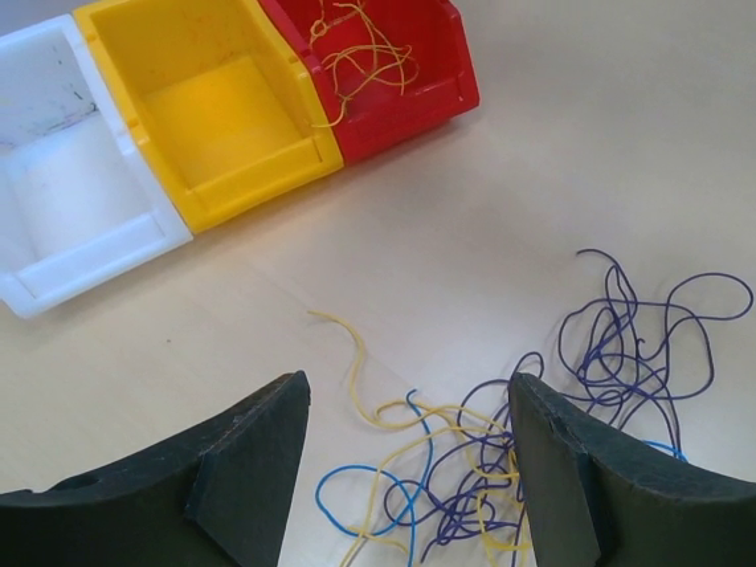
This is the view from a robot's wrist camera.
The gripper needs to line up with the yellow bin located at (219,105); what side-to-side move does that take in cm? -> left: 16.8 centimetres
For alignment with the red bin located at (384,115), what lateral step should the arm take in cm? -> left: 2.5 centimetres
Align with the white bin located at (86,212): left or right? -> left
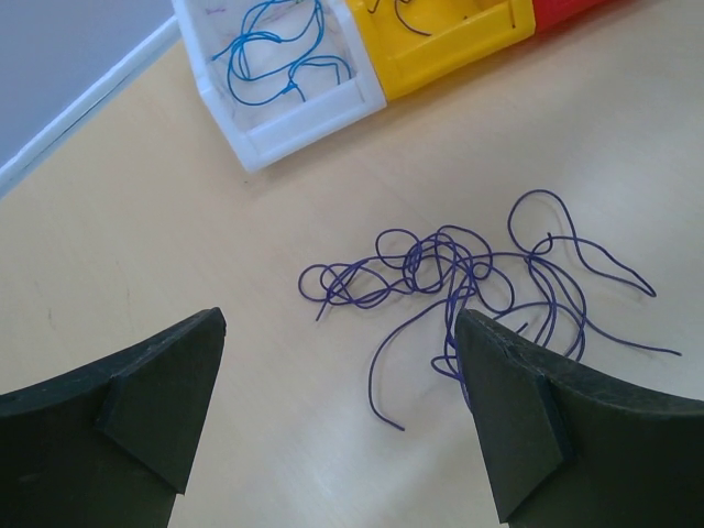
The gripper needs to line up with the white bin located at (267,131); what side-to-side move does that take in cm? -> left: 5.9 centimetres
For alignment with the yellow bin located at (414,59), what lateral step should the arm take in cm? -> right: 5.0 centimetres
